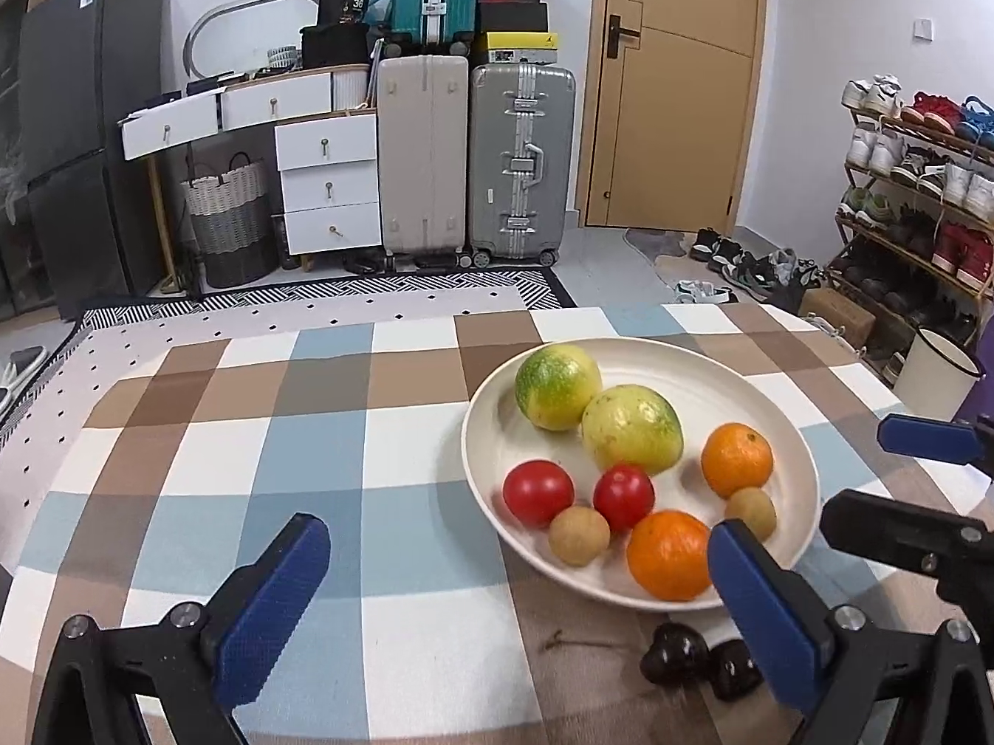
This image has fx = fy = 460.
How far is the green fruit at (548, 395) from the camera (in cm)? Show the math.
Actual size ≈ 6.3 cm
Opposite edges: (532, 422), (579, 347)
Apparent size = √((579 − 532)² + (422 − 347)²) = 89 px
Distance = focal length × actual size ÷ apparent size = 460 × 6.3 ÷ 89 = 32.6 cm
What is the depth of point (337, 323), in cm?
159.1
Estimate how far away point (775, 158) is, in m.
2.289
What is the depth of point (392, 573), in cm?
24.5
